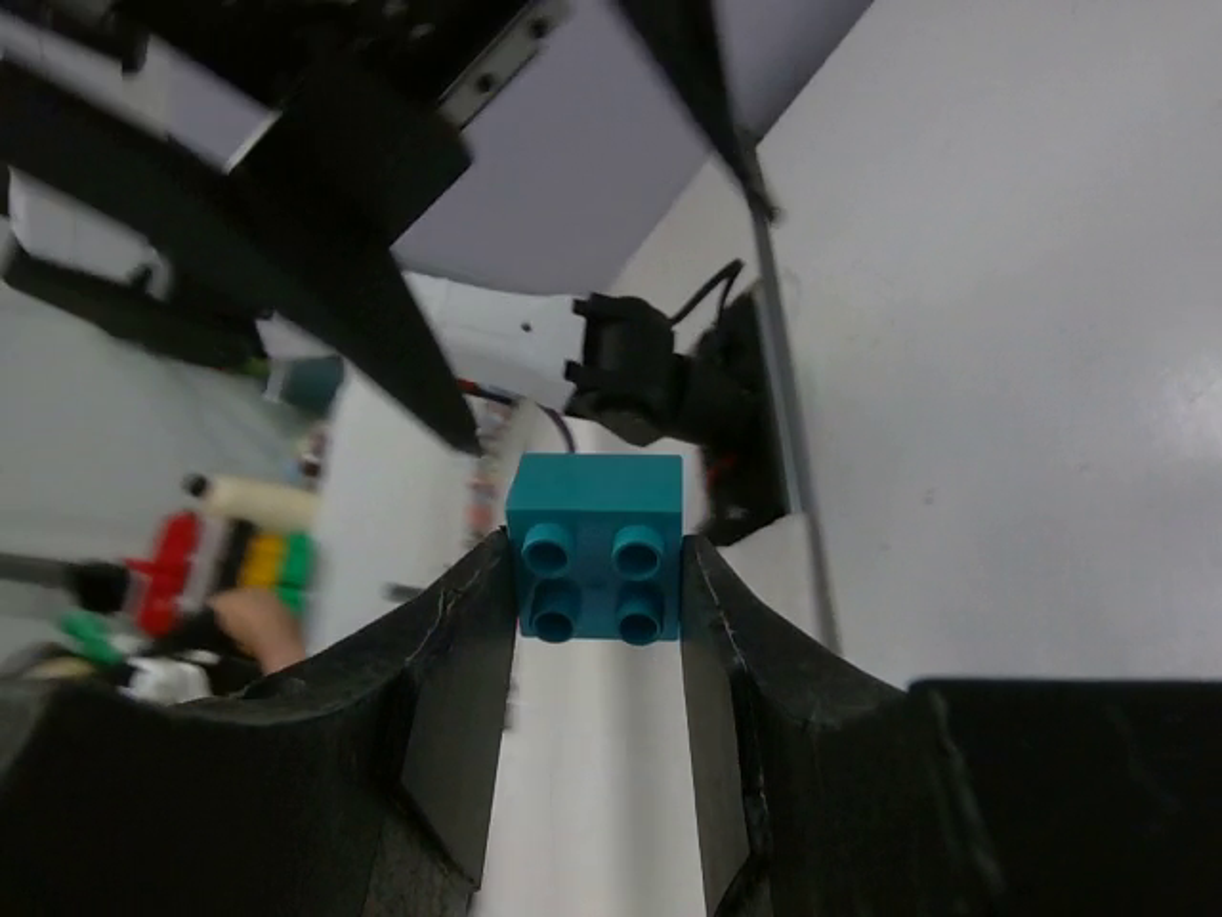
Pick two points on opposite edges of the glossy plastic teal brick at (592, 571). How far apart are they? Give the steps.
Actual size ≈ 3.5 cm
Edges: (592, 636), (594, 455)
Apparent size = √((594 − 592)² + (636 − 455)²) = 181 px
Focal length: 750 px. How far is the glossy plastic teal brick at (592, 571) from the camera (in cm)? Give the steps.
Depth = focal length × actual size / apparent size = 750 × 3.5 / 181 = 14.5 cm
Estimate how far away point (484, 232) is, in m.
0.81
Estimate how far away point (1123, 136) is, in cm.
35.2
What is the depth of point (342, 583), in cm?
227.5
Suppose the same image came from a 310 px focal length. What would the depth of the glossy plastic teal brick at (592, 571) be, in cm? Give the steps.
Depth = focal length × actual size / apparent size = 310 × 3.5 / 181 = 6.0 cm
